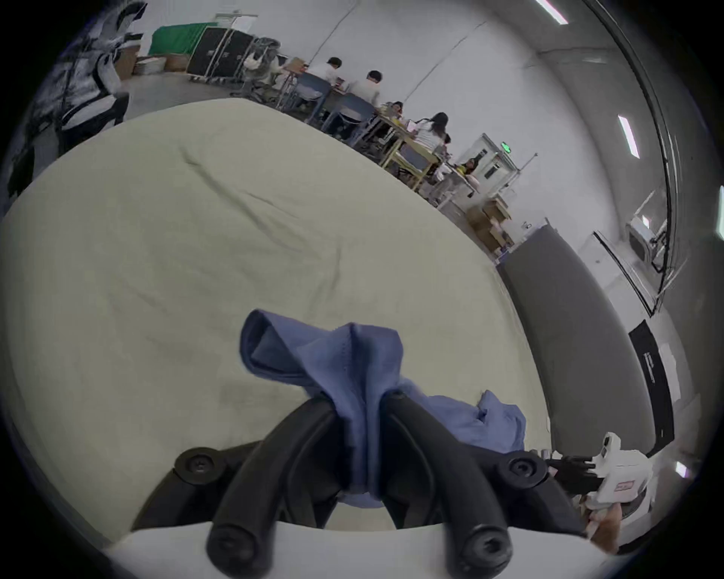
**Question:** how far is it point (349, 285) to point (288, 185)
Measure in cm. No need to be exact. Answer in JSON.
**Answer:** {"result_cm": 30}

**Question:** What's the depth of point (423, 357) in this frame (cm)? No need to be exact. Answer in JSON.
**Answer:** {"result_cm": 39}

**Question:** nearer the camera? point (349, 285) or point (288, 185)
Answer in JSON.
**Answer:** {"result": "point (349, 285)"}

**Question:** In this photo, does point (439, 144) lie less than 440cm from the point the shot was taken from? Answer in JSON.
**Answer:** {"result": true}

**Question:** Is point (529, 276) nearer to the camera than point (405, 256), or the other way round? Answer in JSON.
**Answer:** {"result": "point (405, 256)"}

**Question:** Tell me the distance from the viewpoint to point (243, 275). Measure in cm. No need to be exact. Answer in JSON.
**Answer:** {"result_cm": 27}

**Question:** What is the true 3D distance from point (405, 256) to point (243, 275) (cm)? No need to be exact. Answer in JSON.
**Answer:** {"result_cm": 43}

